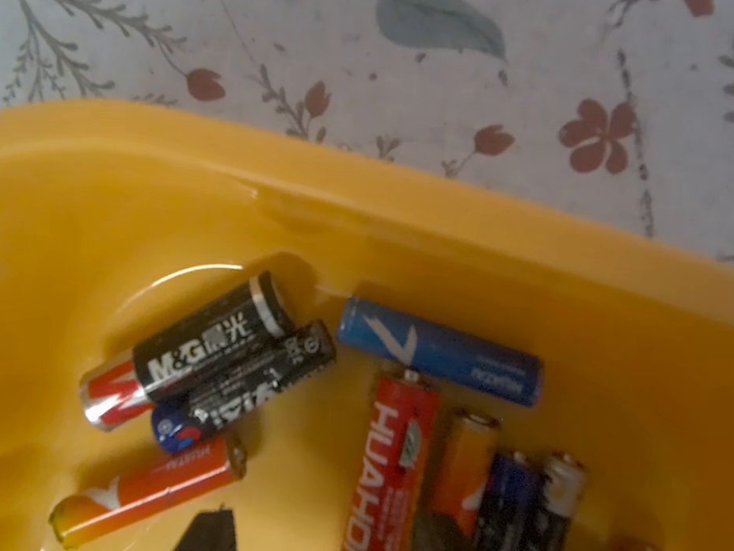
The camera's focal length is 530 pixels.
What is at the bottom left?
An orange-red battery
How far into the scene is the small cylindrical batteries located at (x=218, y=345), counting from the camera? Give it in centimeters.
11.3 centimeters
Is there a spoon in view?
No, there is no spoon in view.
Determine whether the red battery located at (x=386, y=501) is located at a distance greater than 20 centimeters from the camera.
no
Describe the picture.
Several batteries of different colours lie in a yellow plastic container on a floral-patterned cloth, with dark gripper tips at the bottom edge.
